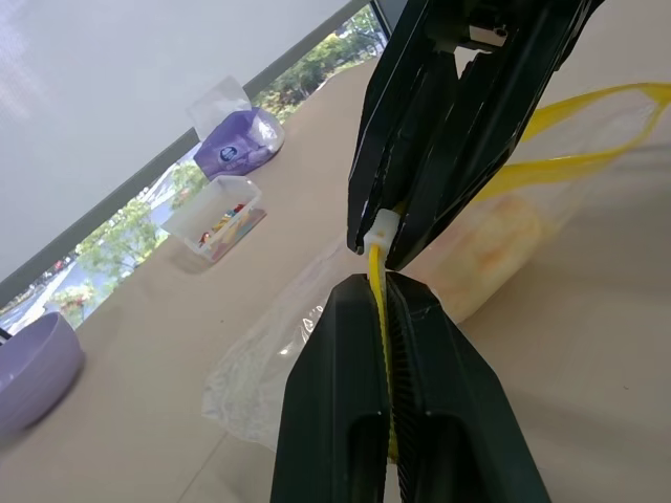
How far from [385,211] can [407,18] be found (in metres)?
0.049

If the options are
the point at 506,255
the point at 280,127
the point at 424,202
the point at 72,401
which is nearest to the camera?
the point at 424,202

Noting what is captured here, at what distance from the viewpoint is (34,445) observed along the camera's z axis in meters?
0.362

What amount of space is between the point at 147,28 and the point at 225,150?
35.3cm

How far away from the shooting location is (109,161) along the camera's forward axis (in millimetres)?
755

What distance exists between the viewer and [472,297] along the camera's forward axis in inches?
7.26

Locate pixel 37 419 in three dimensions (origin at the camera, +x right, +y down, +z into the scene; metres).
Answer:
(-0.283, 0.157, 0.389)

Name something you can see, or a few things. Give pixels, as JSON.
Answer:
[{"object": "orange snack", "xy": [501, 235]}, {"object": "clear plastic bag", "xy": [274, 356]}]

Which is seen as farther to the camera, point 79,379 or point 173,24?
point 173,24

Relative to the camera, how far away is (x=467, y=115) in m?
0.091

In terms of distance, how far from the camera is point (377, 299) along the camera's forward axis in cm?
8.3

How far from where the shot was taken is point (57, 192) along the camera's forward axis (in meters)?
0.713

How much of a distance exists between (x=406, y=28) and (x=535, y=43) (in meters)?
0.030

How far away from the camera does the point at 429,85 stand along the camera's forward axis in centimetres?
9.9

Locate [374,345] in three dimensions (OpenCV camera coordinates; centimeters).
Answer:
(0.6, 1.5, 6.8)

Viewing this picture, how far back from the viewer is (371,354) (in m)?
0.066

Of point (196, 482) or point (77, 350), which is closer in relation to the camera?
point (196, 482)

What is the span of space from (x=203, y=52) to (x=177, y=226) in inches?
19.99
